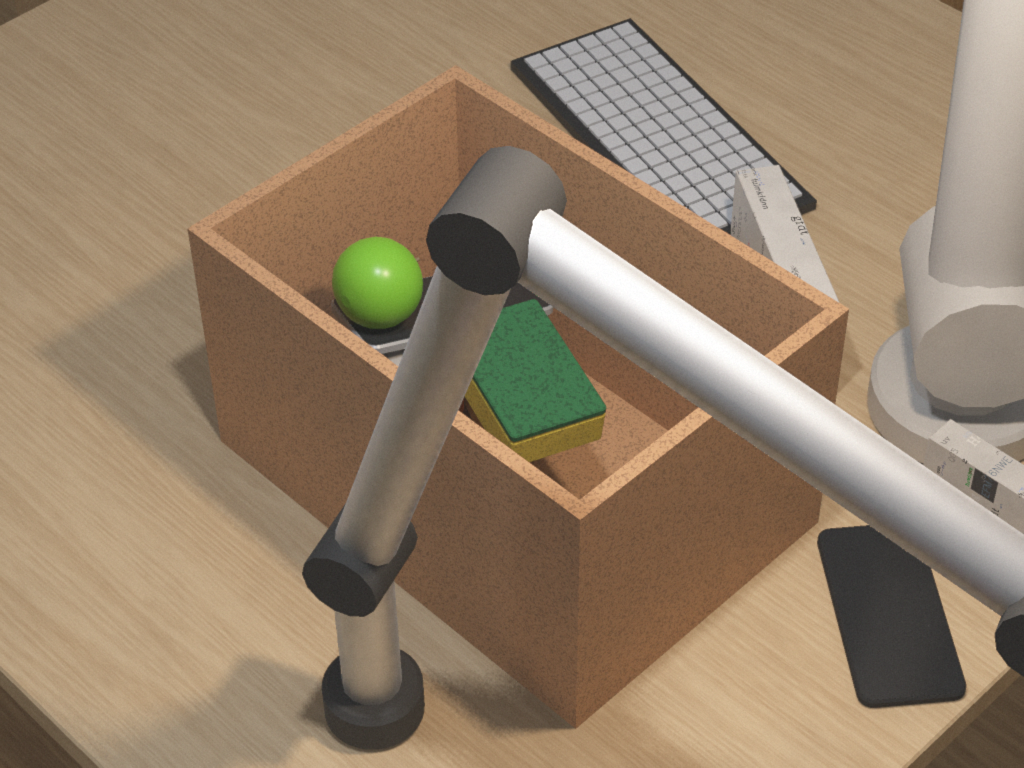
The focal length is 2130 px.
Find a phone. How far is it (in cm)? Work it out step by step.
Position in the image: (889, 620)
Endpoints: (839, 628), (940, 601)
Apparent size = √((940 − 839)² + (628 − 601)²) = 105 px
Real size ≈ 7.7 cm
Distance = focal length × real size / apparent size = 2130 × 7.7 / 105 = 156.2 cm
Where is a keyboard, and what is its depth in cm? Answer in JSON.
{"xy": [648, 118], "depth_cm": 188.9}
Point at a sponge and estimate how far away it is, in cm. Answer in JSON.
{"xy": [534, 387], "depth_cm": 149.2}
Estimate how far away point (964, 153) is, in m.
1.446
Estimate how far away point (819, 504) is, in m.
1.566
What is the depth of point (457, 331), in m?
1.129
